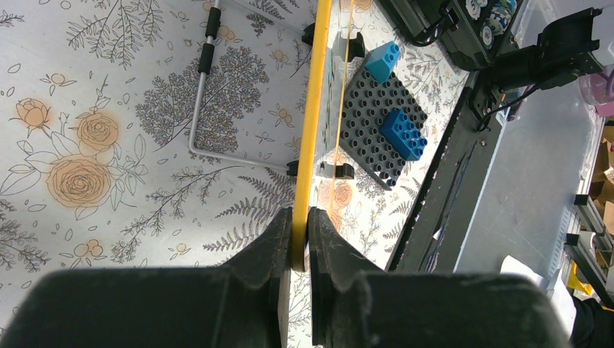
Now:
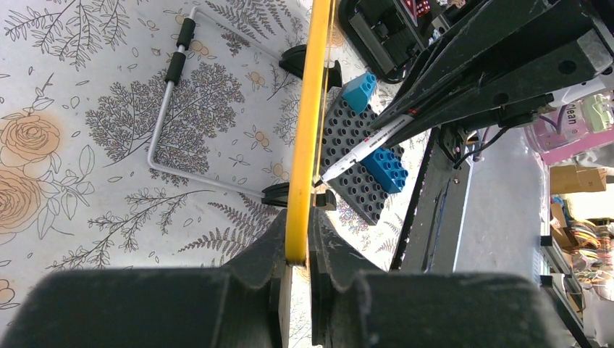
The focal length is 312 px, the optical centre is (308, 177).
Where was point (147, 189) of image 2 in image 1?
[188, 168]
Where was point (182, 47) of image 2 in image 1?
[210, 38]
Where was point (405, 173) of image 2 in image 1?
[423, 142]
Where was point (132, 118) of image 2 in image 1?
[171, 107]
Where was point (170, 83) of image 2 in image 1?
[203, 73]
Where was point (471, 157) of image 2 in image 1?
[505, 117]
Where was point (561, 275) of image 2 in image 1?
[592, 233]
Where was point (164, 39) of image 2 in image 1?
[194, 29]
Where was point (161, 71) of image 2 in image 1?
[193, 61]
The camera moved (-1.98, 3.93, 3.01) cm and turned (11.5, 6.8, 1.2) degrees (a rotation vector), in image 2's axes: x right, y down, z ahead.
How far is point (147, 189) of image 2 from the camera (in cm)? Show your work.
In image 1: (188, 168)
Lens distortion: small
With the camera's turn undone = (188, 168) rotated by (-11.5, -6.8, -1.2) degrees = (141, 236)
Shift in y = 236 − 189 = 47 px
Pixels from centre = 236 − 177 = 59 px
Depth = (focal length × move down − pixels from centre × move ahead) / shift = (312 × 3.93 − 59 × 3.01) / 47 = (1226.16 − 177.59) / 47 = 1048.57 / 47 = 22.3 cm
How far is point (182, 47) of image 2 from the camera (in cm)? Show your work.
In image 1: (210, 38)
Lens distortion: small
With the camera's turn undone = (210, 38) rotated by (-11.5, -6.8, -1.2) degrees = (173, 106)
Shift in y = 106 − 47 = 59 px
Pixels from centre = 106 − 177 = -71 px
Depth = (focal length × move down − pixels from centre × move ahead) / shift = (312 × 3.93 − (-71) × 3.01) / 59 = (1226.16 − (-213.71)) / 59 = 1439.87 / 59 = 24.4 cm
